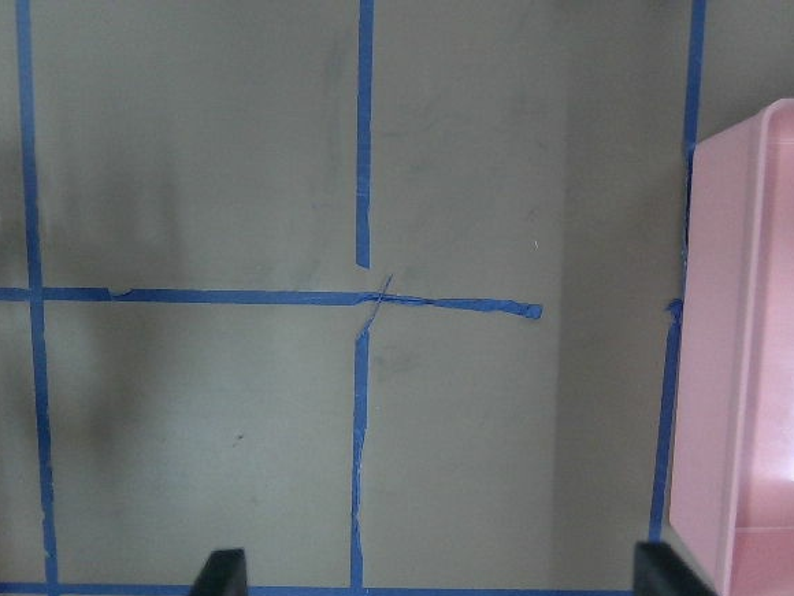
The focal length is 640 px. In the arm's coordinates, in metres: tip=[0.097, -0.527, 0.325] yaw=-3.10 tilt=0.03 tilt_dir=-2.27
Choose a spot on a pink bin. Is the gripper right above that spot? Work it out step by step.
Pink bin: pixel (746, 510)
Spot straight below the gripper: (400, 371)
Error right in the picture ≈ 0.271 m
Error up in the picture ≈ -0.117 m
Picture right, in the arm's axes = (cos(yaw), sin(yaw)) = (cos(-3.10), sin(-3.10)) = (-0.999, -0.042)
Picture up, in the arm's axes = (-sin(yaw), cos(yaw)) = (0.042, -0.999)
Move = error right · picture right + error up · picture up = 0.271 · (-0.999, -0.042) + (-0.117) · (0.042, -0.999) = (-0.276, 0.106) m
New position = tip + move = (0.097, -0.527) + (-0.276, 0.106) = (-0.179, -0.421) m
Distance to move = √((-0.276)² + 0.106²) = 0.296 m
Lined up (within 0.02 m)? 0.296 ≥ 0.02, so no
